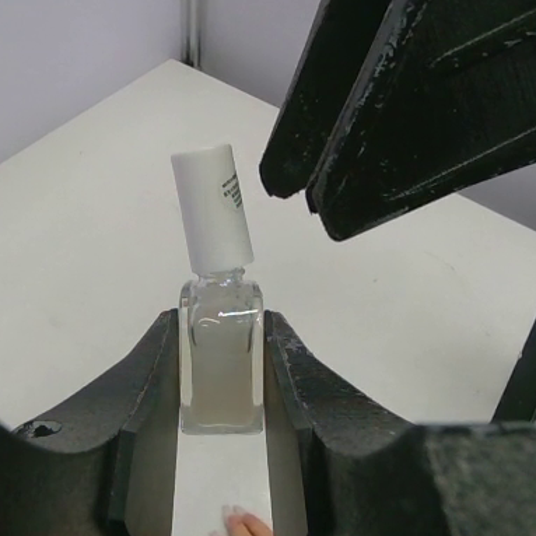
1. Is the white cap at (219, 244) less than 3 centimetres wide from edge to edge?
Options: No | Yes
Yes
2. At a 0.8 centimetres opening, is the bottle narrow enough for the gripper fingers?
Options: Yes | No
No
